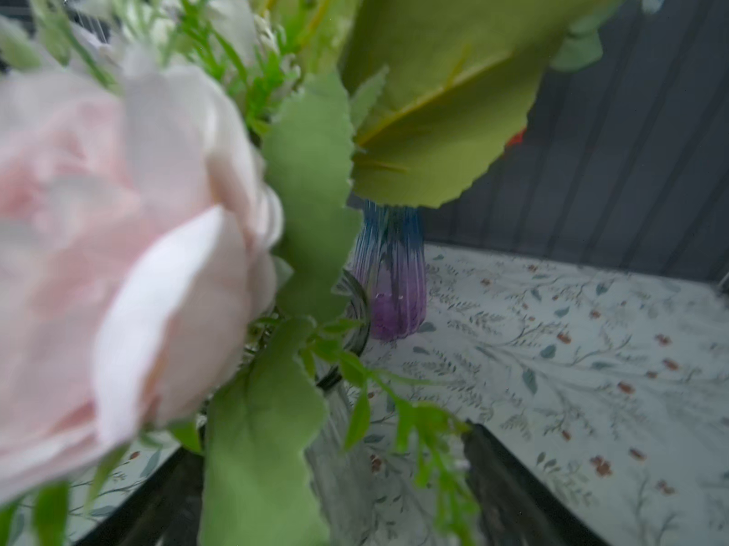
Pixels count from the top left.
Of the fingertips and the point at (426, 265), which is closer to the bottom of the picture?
the fingertips
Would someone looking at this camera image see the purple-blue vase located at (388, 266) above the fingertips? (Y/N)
Y
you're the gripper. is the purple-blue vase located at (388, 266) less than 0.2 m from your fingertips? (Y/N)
N
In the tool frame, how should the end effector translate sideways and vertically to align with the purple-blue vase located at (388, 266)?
0.056 m to the right; 0.075 m down
